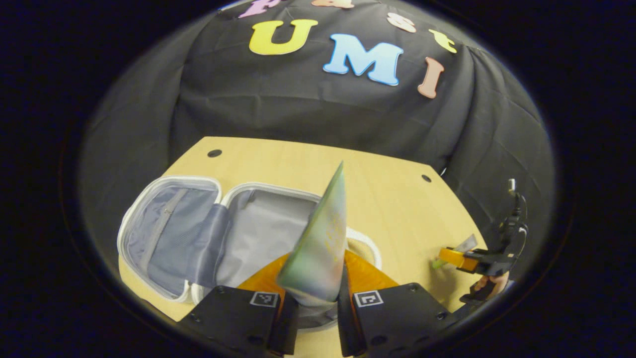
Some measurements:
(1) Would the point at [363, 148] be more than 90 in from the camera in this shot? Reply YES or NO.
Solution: NO.
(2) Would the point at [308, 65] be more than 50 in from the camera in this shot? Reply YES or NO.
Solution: NO.
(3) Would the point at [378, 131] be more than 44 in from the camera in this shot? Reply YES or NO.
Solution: NO.
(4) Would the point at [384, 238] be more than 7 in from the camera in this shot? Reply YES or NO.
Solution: YES.
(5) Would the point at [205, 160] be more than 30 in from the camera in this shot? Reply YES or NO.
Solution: NO.
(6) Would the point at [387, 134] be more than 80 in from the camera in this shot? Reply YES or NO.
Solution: NO.
